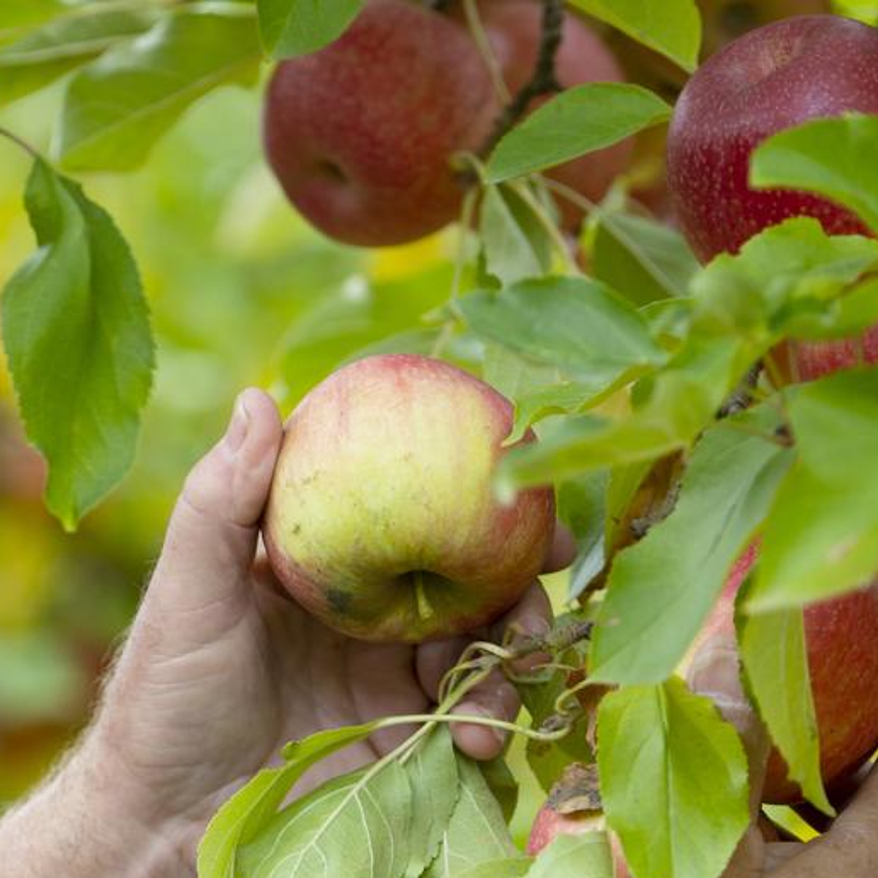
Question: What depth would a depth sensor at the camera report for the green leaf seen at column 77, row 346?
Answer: Depth: 95.6 cm.

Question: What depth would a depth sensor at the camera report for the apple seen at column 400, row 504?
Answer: Depth: 84.9 cm.

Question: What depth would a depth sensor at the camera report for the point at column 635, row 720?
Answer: Depth: 77.2 cm.

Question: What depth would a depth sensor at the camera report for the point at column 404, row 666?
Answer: Depth: 96.7 cm.

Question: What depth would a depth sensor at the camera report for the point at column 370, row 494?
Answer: Depth: 85.5 cm.

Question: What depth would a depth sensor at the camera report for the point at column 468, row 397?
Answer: Depth: 86.4 cm.

